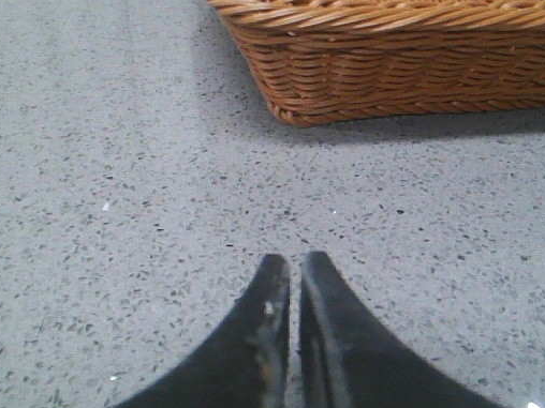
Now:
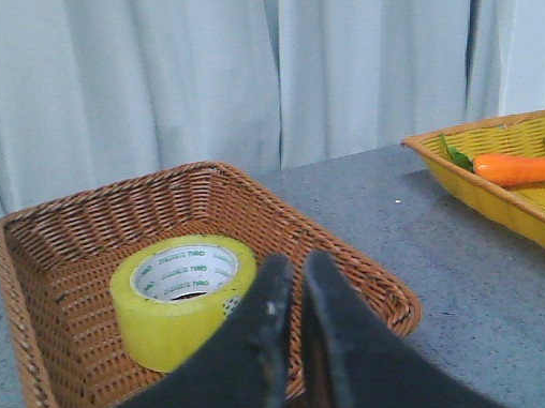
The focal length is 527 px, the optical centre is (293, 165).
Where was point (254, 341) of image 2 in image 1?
on the gripper
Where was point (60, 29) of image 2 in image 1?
out of view
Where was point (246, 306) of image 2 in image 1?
on the gripper
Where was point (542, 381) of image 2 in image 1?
out of view
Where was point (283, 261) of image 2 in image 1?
on the gripper
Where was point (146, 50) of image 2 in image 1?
out of view
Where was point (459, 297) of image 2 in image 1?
out of view
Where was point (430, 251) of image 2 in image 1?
out of view
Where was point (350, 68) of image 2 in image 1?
out of view
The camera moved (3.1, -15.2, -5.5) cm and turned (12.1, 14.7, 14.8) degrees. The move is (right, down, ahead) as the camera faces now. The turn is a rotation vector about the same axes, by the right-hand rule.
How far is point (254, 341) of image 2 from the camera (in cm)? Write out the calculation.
Same point in image 1: it moves with the camera, so can't triangulate
Depth ~ 7.5 cm
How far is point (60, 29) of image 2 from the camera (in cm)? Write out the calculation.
Same point in image 1: out of view, so can't triangulate
Depth ~ 57.0 cm
